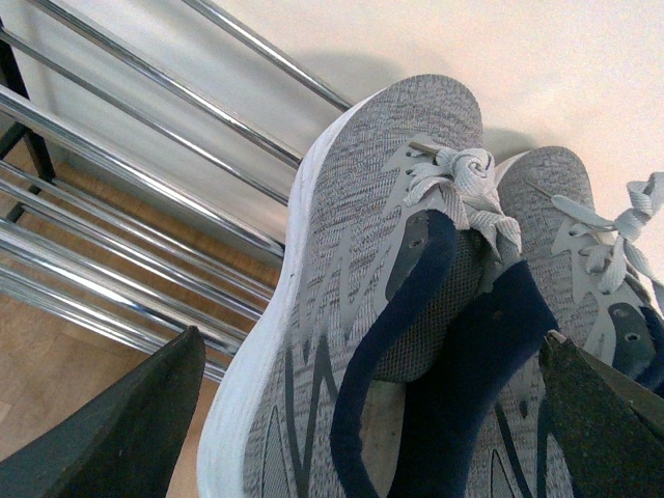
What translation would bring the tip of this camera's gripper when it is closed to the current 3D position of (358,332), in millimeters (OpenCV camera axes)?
(0, 3, 30)

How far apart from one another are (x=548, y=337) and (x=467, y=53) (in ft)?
0.717

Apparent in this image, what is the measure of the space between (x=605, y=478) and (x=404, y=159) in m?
0.141

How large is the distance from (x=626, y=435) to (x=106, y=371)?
718mm

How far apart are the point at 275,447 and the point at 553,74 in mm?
264

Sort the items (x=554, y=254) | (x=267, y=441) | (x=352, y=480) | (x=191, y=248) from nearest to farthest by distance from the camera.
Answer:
(x=352, y=480)
(x=267, y=441)
(x=554, y=254)
(x=191, y=248)

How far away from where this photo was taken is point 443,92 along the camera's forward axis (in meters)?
0.237

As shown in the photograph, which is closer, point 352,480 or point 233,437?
point 352,480

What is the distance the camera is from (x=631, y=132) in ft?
0.905

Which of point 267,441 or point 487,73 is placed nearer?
point 267,441

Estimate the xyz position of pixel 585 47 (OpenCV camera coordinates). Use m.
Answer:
(0.146, -0.119, 0.235)

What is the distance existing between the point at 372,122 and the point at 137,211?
1.873 feet

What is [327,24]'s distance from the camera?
0.262 m

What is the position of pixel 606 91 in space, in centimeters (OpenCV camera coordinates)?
(17.1, -10.2, 25.5)

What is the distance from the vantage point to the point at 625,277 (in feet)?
0.679

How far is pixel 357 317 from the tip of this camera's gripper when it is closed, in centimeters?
3.5

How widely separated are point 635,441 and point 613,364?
13.2 cm

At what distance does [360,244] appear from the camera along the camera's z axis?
0.162 meters

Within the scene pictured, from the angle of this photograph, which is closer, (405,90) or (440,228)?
(440,228)

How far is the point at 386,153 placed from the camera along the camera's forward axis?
0.198 metres

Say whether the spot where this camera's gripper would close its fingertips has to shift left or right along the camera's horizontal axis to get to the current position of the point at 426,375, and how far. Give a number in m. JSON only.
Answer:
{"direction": "right", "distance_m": 0.028}

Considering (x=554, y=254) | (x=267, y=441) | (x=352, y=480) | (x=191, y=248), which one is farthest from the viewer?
(x=191, y=248)

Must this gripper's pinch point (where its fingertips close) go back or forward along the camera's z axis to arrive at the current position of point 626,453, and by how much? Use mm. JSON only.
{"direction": "back", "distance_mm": 29}

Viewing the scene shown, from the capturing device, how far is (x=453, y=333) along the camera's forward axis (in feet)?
0.527

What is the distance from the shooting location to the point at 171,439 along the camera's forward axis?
0.279 feet

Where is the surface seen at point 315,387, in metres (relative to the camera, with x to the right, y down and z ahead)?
(-0.005, 0.043, 0.133)

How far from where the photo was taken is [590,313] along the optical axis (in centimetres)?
19.9
